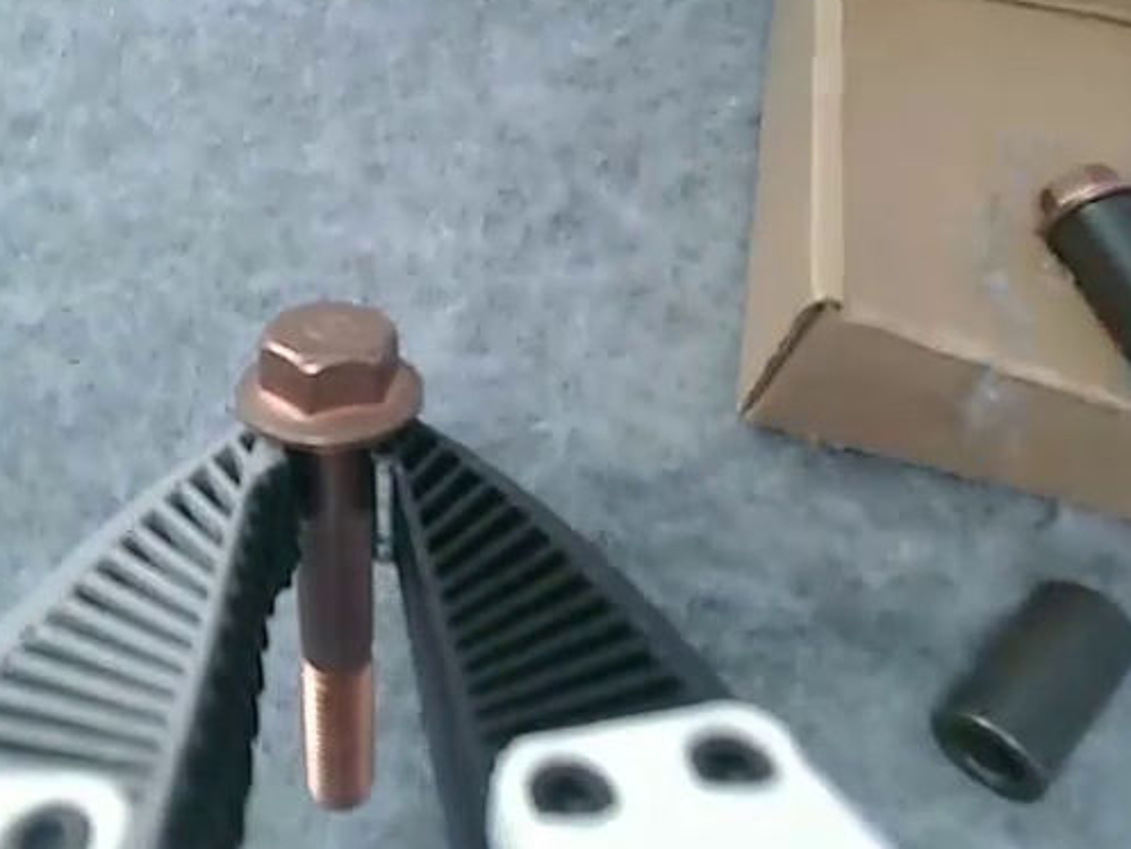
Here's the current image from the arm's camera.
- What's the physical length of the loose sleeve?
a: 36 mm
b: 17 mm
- a: 36 mm
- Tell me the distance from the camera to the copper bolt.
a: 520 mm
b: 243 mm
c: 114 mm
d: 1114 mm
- c: 114 mm
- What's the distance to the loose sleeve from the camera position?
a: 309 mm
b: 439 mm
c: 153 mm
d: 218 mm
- c: 153 mm
